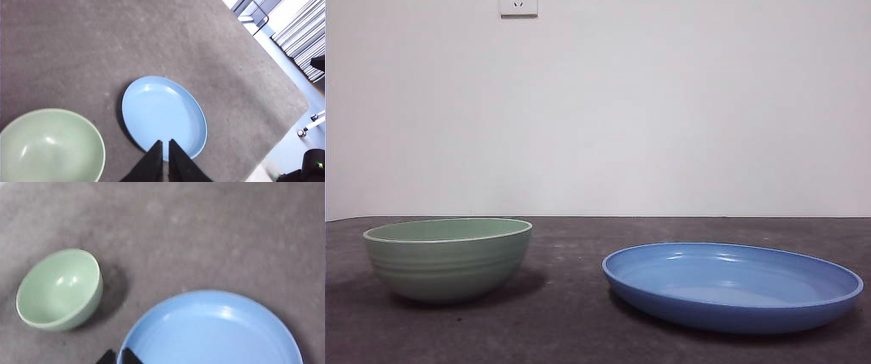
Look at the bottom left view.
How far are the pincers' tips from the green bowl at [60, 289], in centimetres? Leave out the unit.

43.6

